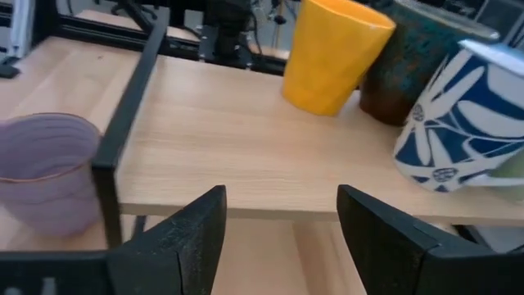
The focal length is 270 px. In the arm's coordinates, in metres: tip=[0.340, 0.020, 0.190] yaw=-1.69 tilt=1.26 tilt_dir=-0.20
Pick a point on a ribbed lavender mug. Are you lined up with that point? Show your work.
Ribbed lavender mug: pixel (50, 142)
Going straight down, the gripper lands at: (252, 264)
Gap right in the image ≈ -0.189 m
Gap up in the image ≈ 0.125 m
Image right, in the arm's axes = (cos(yaw), sin(yaw)) = (cos(-1.69), sin(-1.69)) = (-0.119, -0.993)
Image up, in the arm's axes = (-sin(yaw), cos(yaw)) = (0.993, -0.119)
Move = gap right × image right + gap up × image up = -0.189 × (-0.119, -0.993) + 0.125 × (0.993, -0.119) = (0.147, 0.173) m
Target = tip + move = (0.340, 0.020) + (0.147, 0.173) = (0.487, 0.193) m
Length of the move = √(0.147² + 0.173²) = 0.227 m
Lined up (within 0.02 m)? 0.227 ≥ 0.02, so no
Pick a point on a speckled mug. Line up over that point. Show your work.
Speckled mug: pixel (430, 31)
Going straight down, the gripper lands at: (252, 264)
Gap right in the image ≈ 0.128 m
Gap up in the image ≈ 0.167 m
Image right, in the arm's axes = (cos(yaw), sin(yaw)) = (cos(-1.69), sin(-1.69)) = (-0.119, -0.993)
Image up, in the arm's axes = (-sin(yaw), cos(yaw)) = (0.993, -0.119)
Move = gap right × image right + gap up × image up = 0.128 × (-0.119, -0.993) + 0.167 × (0.993, -0.119) = (0.151, -0.147) m
Target = tip + move = (0.340, 0.020) + (0.151, -0.147) = (0.491, -0.127) m
Length of the move = √(0.151² + (-0.147)²) = 0.211 m
Lined up to begin with (within 0.02 m)? 0.211 ≥ 0.02, so no
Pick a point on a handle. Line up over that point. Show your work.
Handle: pixel (483, 180)
Going straight down, the gripper lands at: (252, 264)
Gap right in the image ≈ 0.186 m
Gap up in the image ≈ 0.079 m
Image right, in the arm's axes = (cos(yaw), sin(yaw)) = (cos(-1.69), sin(-1.69)) = (-0.119, -0.993)
Image up, in the arm's axes = (-sin(yaw), cos(yaw)) = (0.993, -0.119)
Move = gap right × image right + gap up × image up = 0.186 × (-0.119, -0.993) + 0.079 × (0.993, -0.119) = (0.056, -0.194) m
Target = tip + move = (0.340, 0.020) + (0.056, -0.194) = (0.396, -0.174) m
Length of the move = √(0.056² + (-0.194)²) = 0.202 m
Lined up to begin with (within 0.02 m)? 0.202 ≥ 0.02, so no
